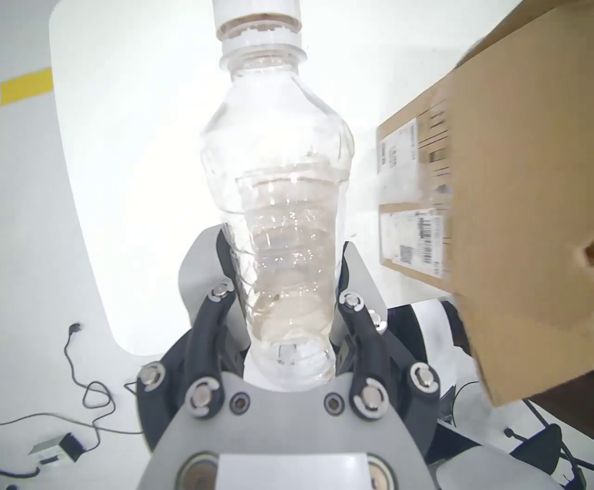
If I'm looking through this camera, how far away is the spot at (99, 233) in centimetres? 33.6 centimeters.
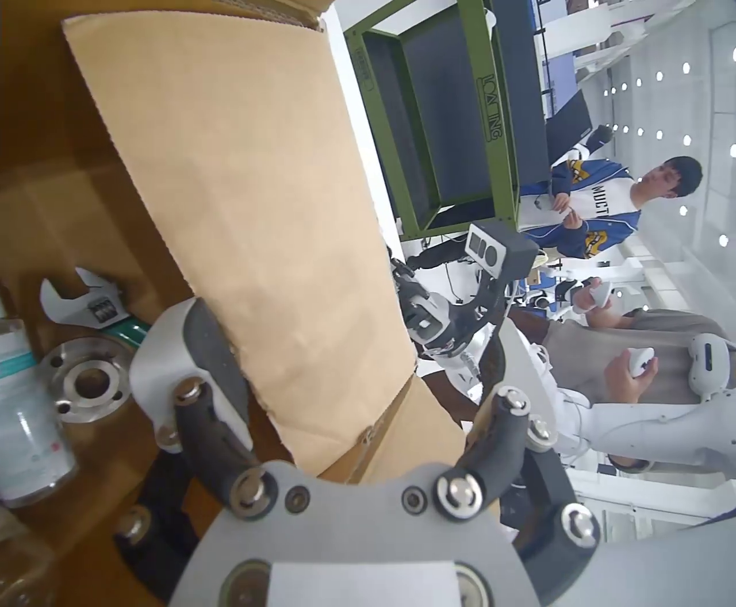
If I'm looking through this camera, how far away is the spot at (370, 74) in centimetres? 78.7 centimeters.
